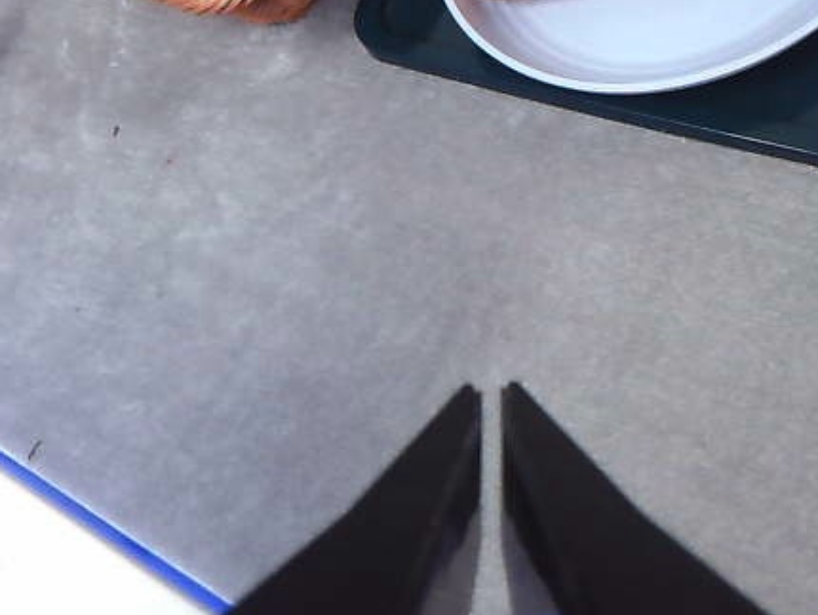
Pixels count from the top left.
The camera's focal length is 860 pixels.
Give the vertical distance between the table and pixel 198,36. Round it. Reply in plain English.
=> Relative to the table, the height of pixel 198,36 is 0 cm.
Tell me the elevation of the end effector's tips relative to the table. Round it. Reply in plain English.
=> To bring its tips level with the table, the hand must descend 18 cm.
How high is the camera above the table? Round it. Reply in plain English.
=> The camera is 30 cm above the table.
